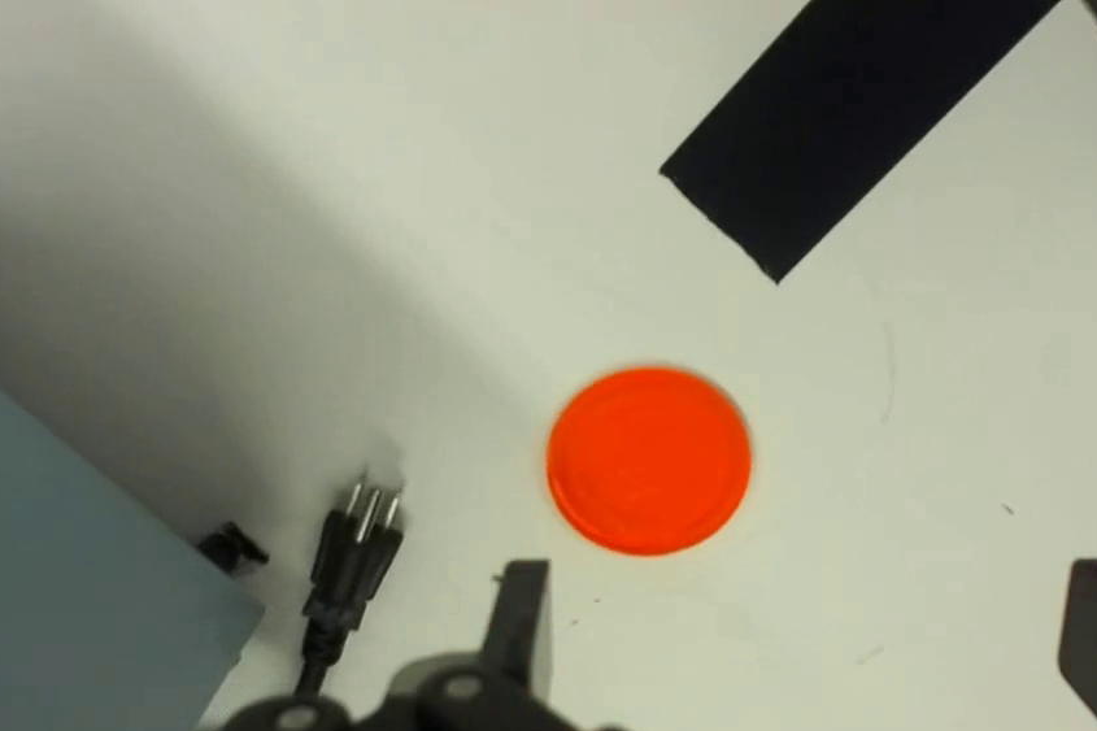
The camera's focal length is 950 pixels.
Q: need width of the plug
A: approximately 0.8 inches
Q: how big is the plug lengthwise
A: approximately 2.6 inches
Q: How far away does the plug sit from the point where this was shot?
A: approximately 12.2 inches
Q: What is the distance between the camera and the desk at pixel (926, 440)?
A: approximately 12.3 inches
